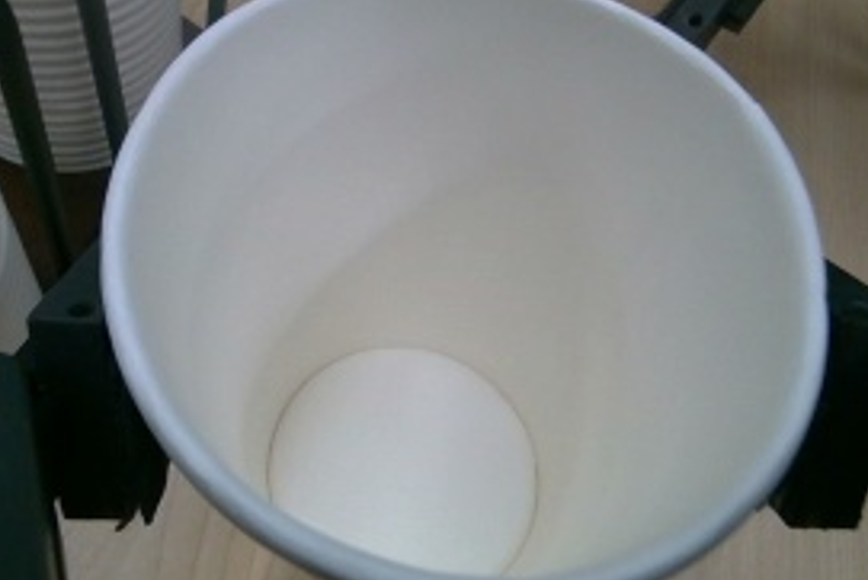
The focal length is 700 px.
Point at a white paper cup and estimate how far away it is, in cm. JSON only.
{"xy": [466, 273], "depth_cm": 11.5}
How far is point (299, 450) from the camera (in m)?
0.131
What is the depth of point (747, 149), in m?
0.076
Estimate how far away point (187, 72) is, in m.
0.076
